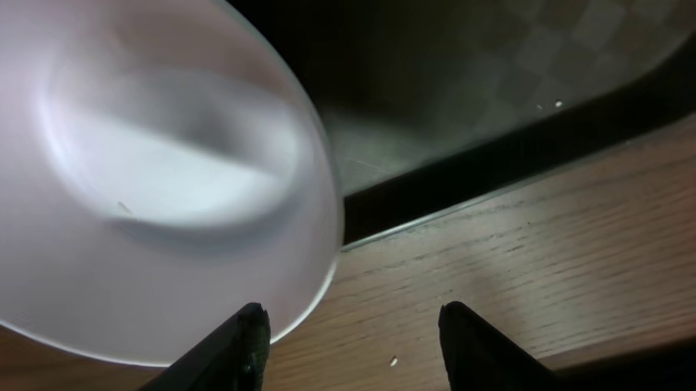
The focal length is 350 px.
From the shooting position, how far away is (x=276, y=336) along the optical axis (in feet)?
0.34

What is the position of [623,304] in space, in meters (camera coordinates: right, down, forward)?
(0.128, 0.051, 0.163)

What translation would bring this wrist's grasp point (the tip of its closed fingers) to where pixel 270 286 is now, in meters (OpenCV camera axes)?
(-0.026, -0.003, 0.024)

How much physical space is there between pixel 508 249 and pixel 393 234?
0.165 ft

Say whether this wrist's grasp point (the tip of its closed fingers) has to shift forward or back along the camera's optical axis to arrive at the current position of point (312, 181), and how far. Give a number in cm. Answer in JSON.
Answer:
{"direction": "forward", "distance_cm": 2.7}

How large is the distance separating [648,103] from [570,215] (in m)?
0.05

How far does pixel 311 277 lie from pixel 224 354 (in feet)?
0.12

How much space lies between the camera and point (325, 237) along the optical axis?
9.7 cm

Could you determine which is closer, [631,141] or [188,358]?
[188,358]

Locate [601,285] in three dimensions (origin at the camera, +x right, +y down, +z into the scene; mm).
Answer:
(114, 40, 158)

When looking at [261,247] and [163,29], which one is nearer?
[163,29]

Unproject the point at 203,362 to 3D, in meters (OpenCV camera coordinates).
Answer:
(-0.027, 0.031, 0.065)

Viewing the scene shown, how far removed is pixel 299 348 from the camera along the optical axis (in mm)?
184

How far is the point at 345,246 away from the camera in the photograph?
14.8 cm

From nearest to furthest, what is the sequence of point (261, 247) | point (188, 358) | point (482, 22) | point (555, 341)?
1. point (188, 358)
2. point (482, 22)
3. point (261, 247)
4. point (555, 341)

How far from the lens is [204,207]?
137mm

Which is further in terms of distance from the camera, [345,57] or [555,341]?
[555,341]

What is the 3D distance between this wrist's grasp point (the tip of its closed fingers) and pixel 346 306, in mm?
75

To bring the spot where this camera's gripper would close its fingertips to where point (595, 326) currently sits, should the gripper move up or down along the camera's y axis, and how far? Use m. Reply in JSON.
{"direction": "down", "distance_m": 0.030}

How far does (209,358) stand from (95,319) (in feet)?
0.25

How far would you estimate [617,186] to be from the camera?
0.13 m

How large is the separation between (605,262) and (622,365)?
79 mm

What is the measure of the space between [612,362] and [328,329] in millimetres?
151

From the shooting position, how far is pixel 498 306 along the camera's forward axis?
6.54 inches

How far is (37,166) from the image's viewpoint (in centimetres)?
11.6

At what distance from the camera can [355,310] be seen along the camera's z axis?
16.9cm

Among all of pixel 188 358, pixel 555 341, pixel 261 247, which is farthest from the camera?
pixel 555 341
